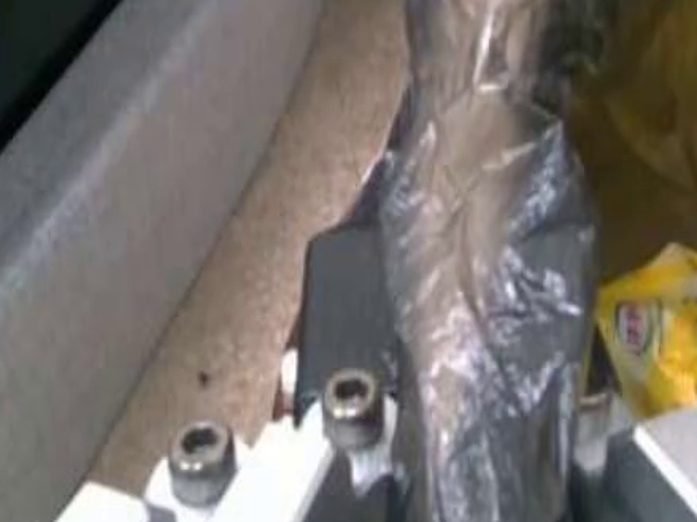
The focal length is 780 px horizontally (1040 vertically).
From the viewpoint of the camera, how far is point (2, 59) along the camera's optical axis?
1.358 ft

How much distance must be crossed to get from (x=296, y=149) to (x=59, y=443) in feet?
0.94

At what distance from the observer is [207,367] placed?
1.995 ft

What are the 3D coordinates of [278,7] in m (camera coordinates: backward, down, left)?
(-0.636, -0.157, 0.057)

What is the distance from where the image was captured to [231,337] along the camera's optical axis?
2.034 feet

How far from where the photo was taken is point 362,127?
2.350ft

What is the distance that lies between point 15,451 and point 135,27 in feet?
0.67

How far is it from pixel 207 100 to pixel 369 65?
239 millimetres

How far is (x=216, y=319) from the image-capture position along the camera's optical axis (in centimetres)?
62.7

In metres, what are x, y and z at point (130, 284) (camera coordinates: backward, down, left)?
(-0.530, 0.011, 0.145)

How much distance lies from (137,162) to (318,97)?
274 millimetres

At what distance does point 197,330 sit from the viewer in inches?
24.48

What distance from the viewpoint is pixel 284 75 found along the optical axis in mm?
691

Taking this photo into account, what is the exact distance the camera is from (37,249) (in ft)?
1.40

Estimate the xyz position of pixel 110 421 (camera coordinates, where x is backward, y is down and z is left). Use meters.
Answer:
(-0.568, 0.085, 0.169)

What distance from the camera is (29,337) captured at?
43.8 centimetres
